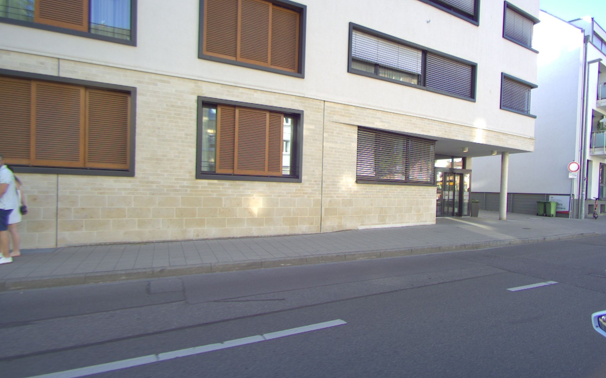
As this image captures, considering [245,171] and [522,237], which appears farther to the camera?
[522,237]

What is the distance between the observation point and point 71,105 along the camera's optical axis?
7221 mm

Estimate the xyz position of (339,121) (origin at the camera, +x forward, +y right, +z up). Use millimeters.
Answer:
(9961, 1156, 2065)

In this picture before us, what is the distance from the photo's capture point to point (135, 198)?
7.58 m

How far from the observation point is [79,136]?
7.25 meters

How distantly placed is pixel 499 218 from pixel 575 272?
10.3 metres

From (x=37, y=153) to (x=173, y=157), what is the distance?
278 centimetres

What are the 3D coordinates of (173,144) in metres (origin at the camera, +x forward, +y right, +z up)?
(7.87, -3.26, 1.08)

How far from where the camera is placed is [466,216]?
15976 mm

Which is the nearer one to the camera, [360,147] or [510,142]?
[360,147]

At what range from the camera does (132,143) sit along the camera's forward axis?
7.50 metres

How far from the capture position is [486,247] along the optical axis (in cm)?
900

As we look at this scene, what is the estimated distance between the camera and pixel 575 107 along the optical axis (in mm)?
18182

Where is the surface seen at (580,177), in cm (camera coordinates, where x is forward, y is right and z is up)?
(1898, 1700, 71)

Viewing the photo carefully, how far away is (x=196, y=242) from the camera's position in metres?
7.91

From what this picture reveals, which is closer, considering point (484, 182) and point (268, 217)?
point (268, 217)

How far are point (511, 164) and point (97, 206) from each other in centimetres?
2471

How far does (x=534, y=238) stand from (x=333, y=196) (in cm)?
702

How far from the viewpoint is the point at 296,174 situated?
30.6 ft

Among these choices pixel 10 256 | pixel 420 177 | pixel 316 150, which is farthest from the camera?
pixel 420 177

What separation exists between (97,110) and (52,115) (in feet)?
2.90

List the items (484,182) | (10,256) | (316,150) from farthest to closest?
(484,182) → (316,150) → (10,256)

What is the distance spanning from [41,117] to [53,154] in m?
0.81
